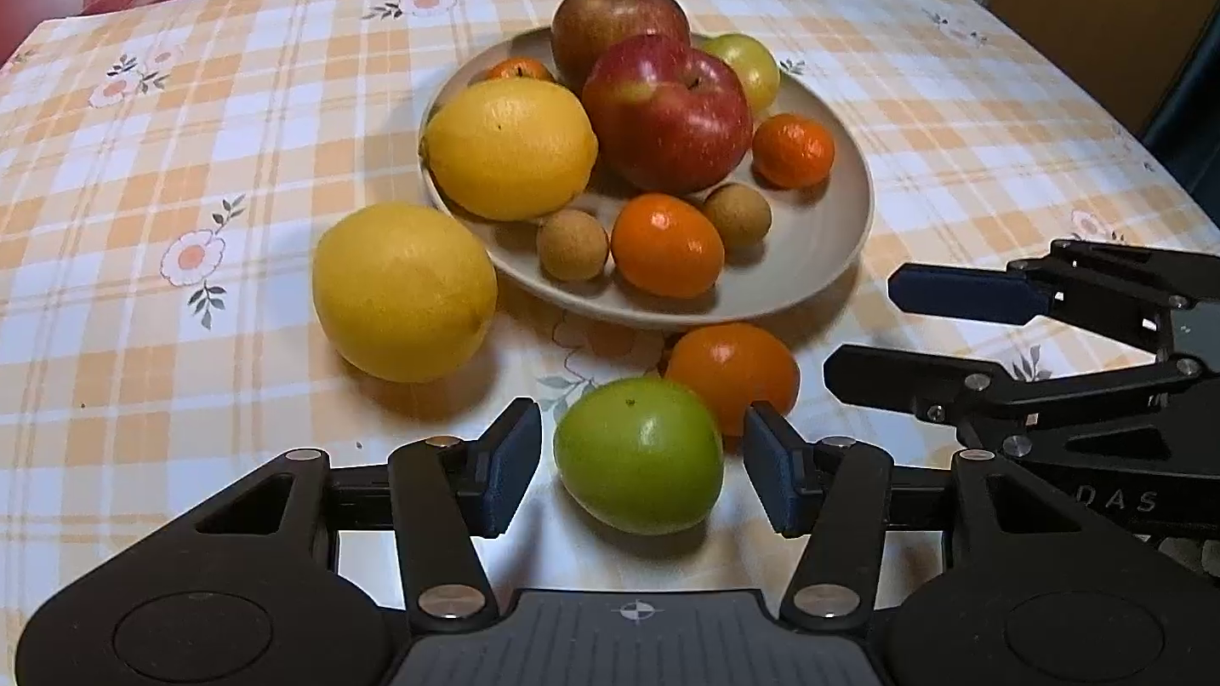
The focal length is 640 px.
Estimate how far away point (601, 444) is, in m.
0.150
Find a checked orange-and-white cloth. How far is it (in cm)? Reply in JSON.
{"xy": [184, 162], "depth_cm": 25.0}
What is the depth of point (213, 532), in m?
0.068
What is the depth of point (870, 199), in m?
0.260
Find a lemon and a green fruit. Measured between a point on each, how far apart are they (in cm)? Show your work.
Lemon: pixel (510, 146), depth: about 21.9 cm
Green fruit: pixel (640, 457), depth: about 14.7 cm
Gap across the image: about 9.8 cm
Depth gap = 21.9 - 14.7 = 7.2 cm
Straight-line distance = sqrt(gap across the image^2 + depth gap^2) = sqrt(9.8^2 + 7.2^2) = 12.2 cm
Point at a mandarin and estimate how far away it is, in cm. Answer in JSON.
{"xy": [737, 368], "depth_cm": 19.1}
